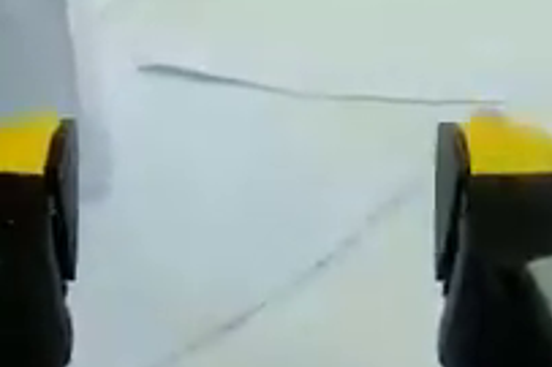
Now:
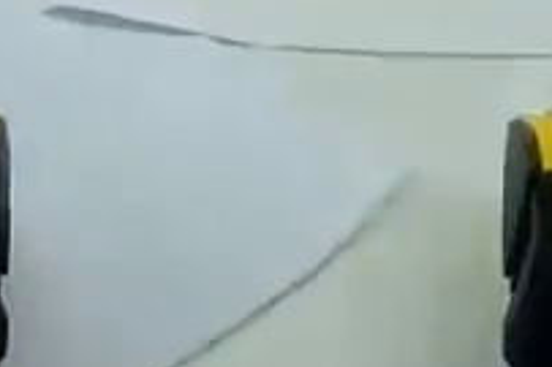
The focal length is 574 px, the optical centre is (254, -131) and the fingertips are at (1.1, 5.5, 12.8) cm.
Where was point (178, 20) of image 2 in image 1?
[212, 63]
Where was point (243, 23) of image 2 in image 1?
[264, 64]
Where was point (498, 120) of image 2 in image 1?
[432, 128]
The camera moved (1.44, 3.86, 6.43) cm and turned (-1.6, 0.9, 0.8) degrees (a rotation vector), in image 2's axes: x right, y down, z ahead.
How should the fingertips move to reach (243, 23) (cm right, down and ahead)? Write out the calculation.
Same point in image 1: (264, 64)
Lens distortion: too large to triangulate
Estimated depth: about 20.8 cm
Right of the camera = (x - centre x) * depth / focal length = (243 - 254) * 20.8 / 574 = -0.4 cm
Down from the camera = (y - centre y) * depth / focal length = (23 - (-131)) * 20.8 / 574 = 5.6 cm
Offset = (right, down, depth) - fingertips = (-0.4, 5.6, 20.8) - (1.1, 5.5, 12.8) = (-1.5, 0.1, 8.0) cm
Is that point where the fingertips would close? no
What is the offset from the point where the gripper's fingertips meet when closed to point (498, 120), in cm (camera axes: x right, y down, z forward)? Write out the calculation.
Same point in image 1: (432, 128)
Lens distortion: too large to triangulate
Estimated depth: about 14.7 cm
Right of the camera: about 7.2 cm
Down from the camera: about 7.5 cm
Offset = (right, down, depth) - fingertips = (7.2, 7.5, 14.7) - (1.1, 5.5, 12.8) = (6.1, 2.0, 1.9) cm
Is that point where the fingertips would close? no
